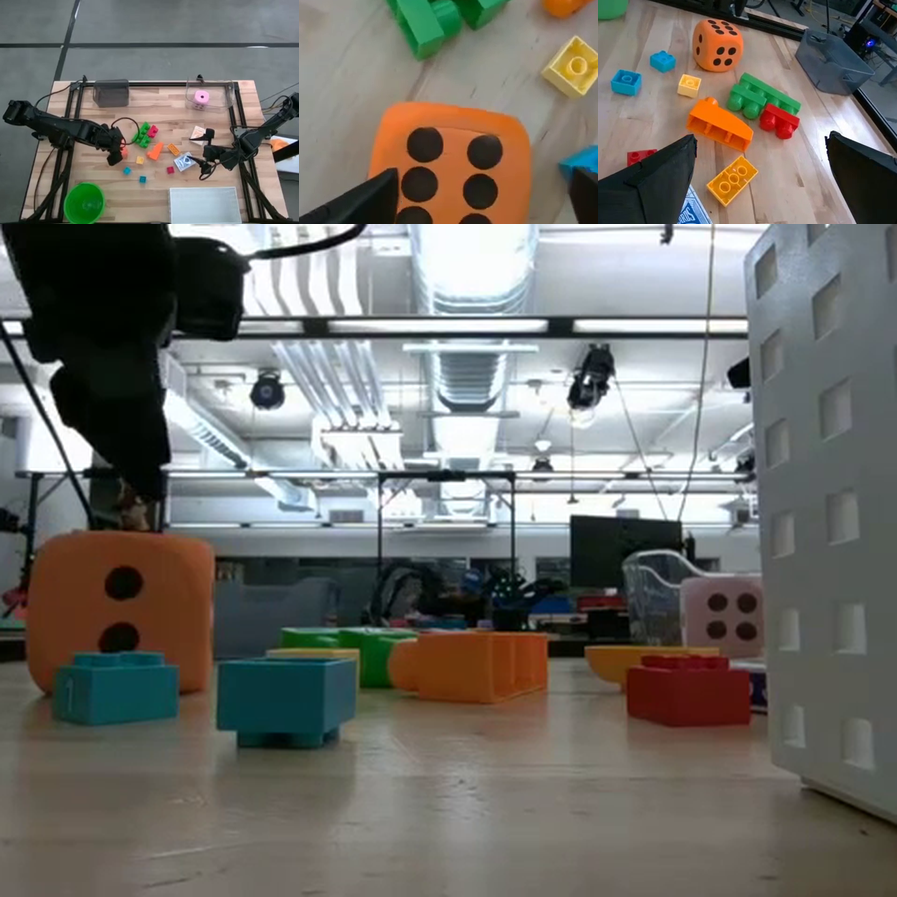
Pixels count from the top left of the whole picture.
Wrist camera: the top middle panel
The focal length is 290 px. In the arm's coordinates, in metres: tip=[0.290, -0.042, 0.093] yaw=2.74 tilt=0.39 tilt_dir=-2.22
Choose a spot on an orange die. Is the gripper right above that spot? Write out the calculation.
Orange die: pixel (451, 183)
Going straight down, the gripper lands at: (475, 170)
Offset right in the picture ≈ -0.012 m
Offset up in the picture ≈ -0.006 m
Picture right, in the arm's axes = (cos(yaw), sin(yaw)) = (cos(2.74), sin(2.74)) = (-0.920, 0.391)
Picture up, in the arm's axes = (-sin(yaw), cos(yaw)) = (-0.391, -0.920)
Move = offset right × picture right + offset up × picture up = -0.012 × (-0.920, 0.391) + (-0.006) × (-0.391, -0.920) = (0.013, 0.001) m
Target = tip + move = (0.290, -0.042) + (0.013, 0.001) = (0.303, -0.041) m
Length of the move = √(0.013² + 0.001²) = 0.013 m
Lined up (within 0.02 m)? 0.013 < 0.02, so yes
